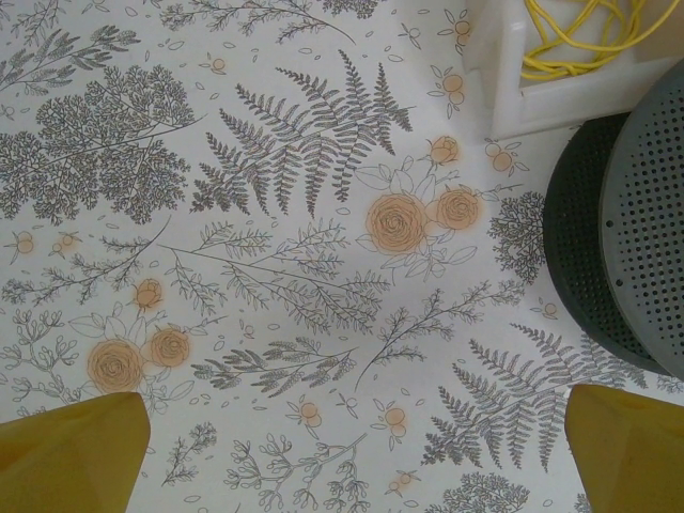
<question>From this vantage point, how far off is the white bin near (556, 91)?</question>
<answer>9.0 inches.</answer>
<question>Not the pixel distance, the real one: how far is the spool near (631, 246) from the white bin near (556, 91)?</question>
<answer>3.7 inches.</answer>
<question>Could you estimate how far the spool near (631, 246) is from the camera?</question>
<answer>8.1 inches.</answer>
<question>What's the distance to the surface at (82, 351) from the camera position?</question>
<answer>11.3 inches.</answer>
